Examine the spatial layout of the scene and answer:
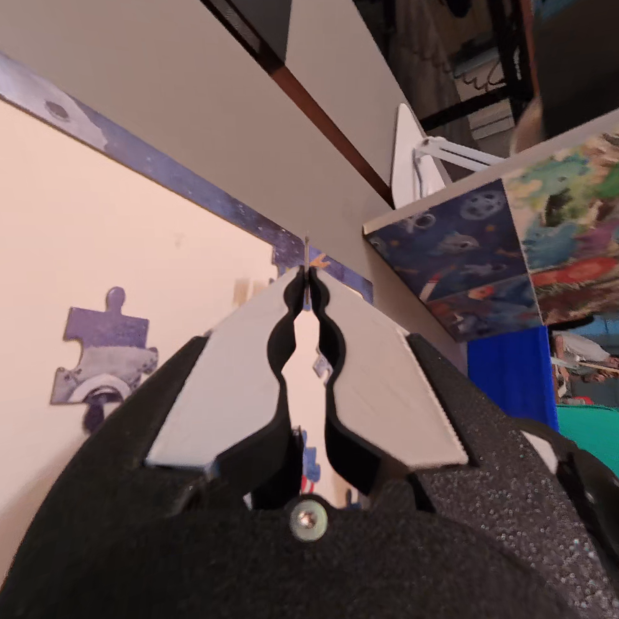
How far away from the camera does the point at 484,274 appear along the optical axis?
34.1 centimetres

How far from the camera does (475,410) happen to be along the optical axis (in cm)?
7.4

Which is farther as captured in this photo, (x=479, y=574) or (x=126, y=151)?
(x=126, y=151)

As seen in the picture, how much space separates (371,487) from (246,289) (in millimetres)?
126

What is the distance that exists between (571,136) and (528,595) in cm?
26.6

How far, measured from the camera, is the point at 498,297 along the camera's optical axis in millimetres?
383

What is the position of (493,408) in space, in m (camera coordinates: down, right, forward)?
(0.022, 0.040, 0.074)

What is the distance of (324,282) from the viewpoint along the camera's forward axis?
0.120 m

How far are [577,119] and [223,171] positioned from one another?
0.254 meters

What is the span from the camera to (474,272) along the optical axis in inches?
13.26

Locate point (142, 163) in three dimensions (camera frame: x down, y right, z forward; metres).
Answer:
(-0.061, -0.069, 0.139)

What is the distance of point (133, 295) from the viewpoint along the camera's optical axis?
0.434ft

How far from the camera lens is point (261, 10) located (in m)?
0.210

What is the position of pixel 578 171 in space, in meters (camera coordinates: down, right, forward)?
(-0.095, 0.185, 0.229)

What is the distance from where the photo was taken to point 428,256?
12.43 inches

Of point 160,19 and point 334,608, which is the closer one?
point 334,608

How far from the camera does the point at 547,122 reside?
0.238 metres

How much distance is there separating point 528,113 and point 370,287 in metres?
0.170

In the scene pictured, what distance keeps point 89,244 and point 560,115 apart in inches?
11.89

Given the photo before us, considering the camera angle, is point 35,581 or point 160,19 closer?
point 35,581
